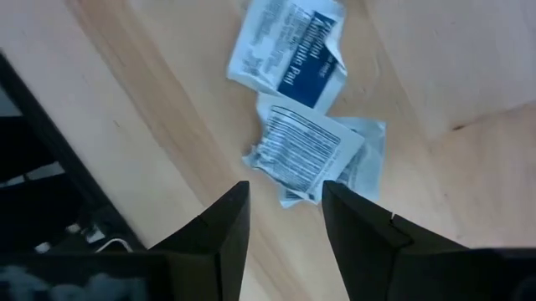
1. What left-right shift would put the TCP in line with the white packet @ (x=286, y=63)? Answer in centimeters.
0.2 cm left
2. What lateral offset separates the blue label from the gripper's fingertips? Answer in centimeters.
0.9 cm right
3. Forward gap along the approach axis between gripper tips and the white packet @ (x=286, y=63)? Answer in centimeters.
around 2.6 cm
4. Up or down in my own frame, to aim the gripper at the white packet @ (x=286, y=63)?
up
